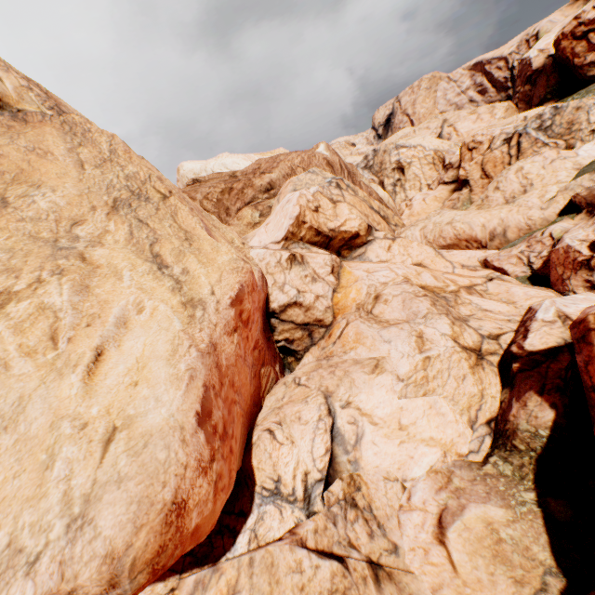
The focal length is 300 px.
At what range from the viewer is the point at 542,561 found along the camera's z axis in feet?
19.7

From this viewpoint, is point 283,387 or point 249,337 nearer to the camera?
point 249,337

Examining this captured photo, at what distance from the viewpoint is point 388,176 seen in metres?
48.5

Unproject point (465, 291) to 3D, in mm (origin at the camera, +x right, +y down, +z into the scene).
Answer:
(6782, -244, 12023)

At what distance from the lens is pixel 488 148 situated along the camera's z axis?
103 feet

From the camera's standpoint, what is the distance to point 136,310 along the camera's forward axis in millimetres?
6652

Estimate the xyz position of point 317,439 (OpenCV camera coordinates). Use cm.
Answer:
(58, 412, 864)

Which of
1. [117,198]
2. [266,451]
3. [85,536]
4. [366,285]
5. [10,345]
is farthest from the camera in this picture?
[366,285]

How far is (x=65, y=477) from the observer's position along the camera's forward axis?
4105 millimetres

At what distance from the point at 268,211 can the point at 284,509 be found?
52.0 ft

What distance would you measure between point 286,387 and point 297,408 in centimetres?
156

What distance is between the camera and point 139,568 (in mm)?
3953

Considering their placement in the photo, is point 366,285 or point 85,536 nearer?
point 85,536

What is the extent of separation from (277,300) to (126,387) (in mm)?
8318

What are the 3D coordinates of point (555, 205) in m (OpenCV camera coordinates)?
(11.31, -4.02, 13.05)

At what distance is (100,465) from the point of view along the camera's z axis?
14.1 ft

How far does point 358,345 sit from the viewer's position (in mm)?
10898

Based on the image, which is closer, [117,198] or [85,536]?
[85,536]

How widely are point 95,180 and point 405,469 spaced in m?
13.0

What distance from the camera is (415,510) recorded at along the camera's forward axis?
7551 millimetres

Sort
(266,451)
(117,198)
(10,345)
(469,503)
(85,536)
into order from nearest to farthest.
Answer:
(85,536) → (10,345) → (469,503) → (266,451) → (117,198)

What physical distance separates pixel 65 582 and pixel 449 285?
1308 centimetres

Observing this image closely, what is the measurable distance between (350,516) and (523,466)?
4.47 metres
